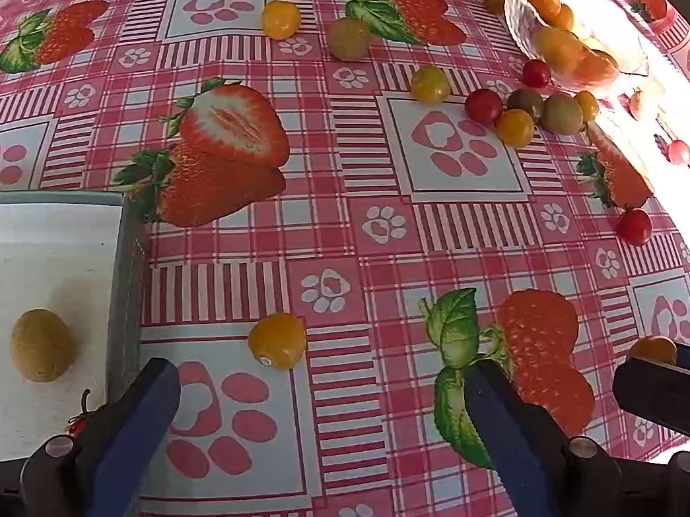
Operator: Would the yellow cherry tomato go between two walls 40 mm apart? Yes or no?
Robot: Yes.
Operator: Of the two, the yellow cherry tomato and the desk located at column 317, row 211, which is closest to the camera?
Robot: The yellow cherry tomato.
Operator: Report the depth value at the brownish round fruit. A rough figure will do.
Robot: ~115 mm.
